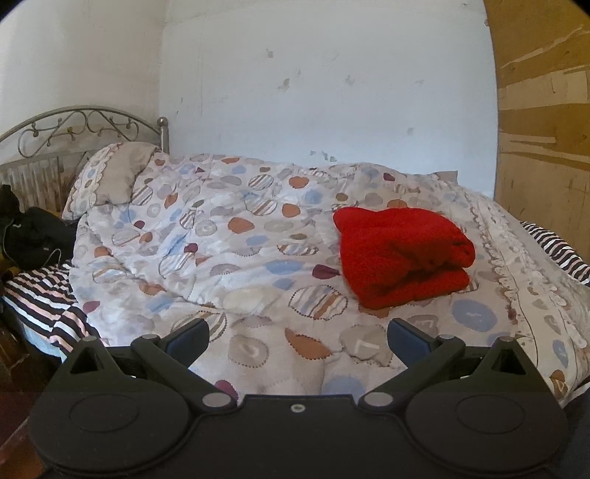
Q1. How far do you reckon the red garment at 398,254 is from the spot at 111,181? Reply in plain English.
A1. 917 millimetres or so.

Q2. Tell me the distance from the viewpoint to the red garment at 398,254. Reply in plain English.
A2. Estimated at 350 millimetres.

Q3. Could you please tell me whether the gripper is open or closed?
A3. It is open.

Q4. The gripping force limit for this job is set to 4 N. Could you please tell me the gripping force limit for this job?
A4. The gripping force limit is 4 N.

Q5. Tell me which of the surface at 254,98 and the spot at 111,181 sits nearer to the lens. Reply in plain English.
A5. I'd say the spot at 111,181.

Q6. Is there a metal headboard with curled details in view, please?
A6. Yes, there is.

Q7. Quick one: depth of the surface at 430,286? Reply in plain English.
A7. 380 millimetres or so.

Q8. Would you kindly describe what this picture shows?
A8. A folded red cloth lies on a bed with a patterned cover, seen past a black gripper, with a pale wall behind and brown cardboard-like material at the right.

